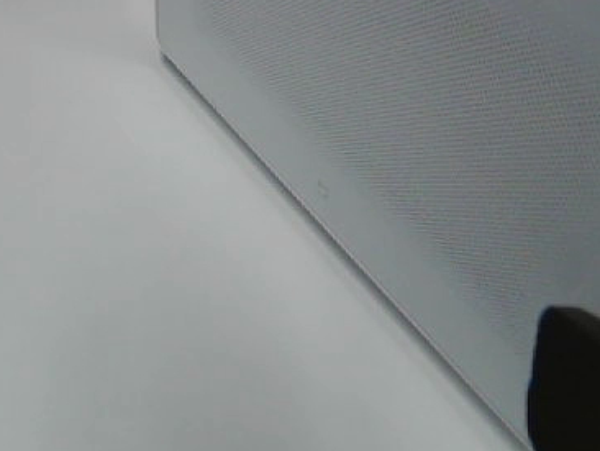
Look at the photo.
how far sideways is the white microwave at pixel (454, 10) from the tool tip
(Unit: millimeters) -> right by 90 millimeters
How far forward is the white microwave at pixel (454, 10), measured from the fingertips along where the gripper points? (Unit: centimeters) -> ~18.7 centimeters
